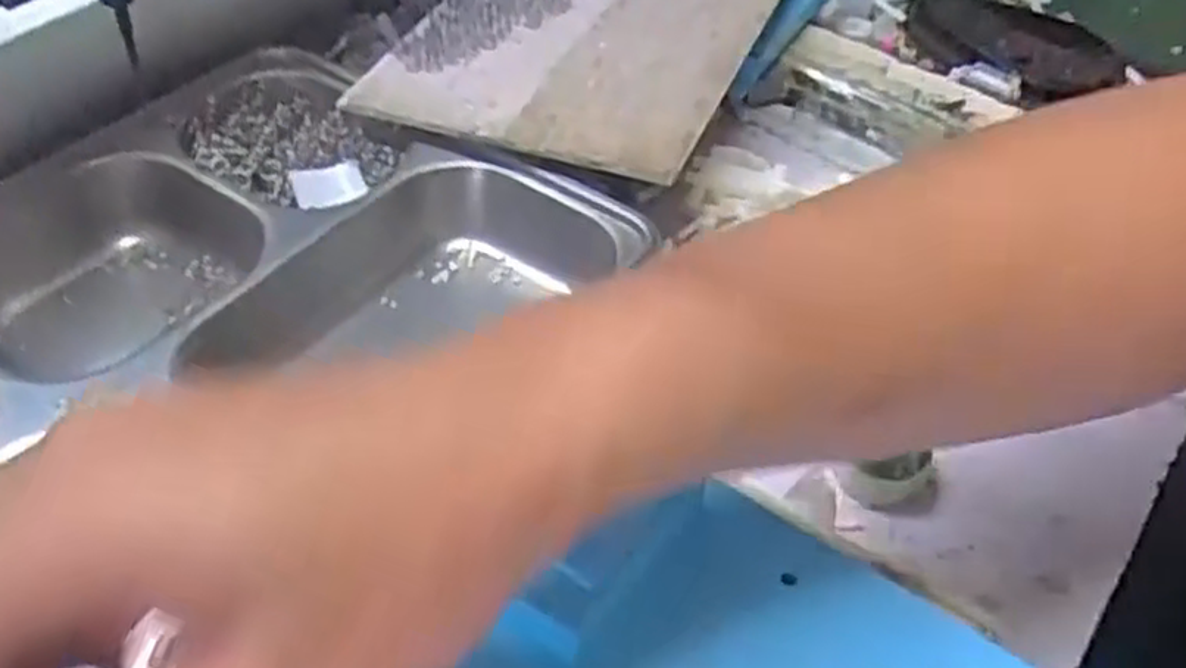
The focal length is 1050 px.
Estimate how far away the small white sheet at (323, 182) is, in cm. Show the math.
Edge pixels: (292, 193), (365, 180)
True size ≈ 3.0 cm
Size in the image = √((365 - 292)² + (193 - 180)²) = 74 px
Depth = focal length · true size / size in the image = 1050 · 3.0 / 74 = 42.6 cm
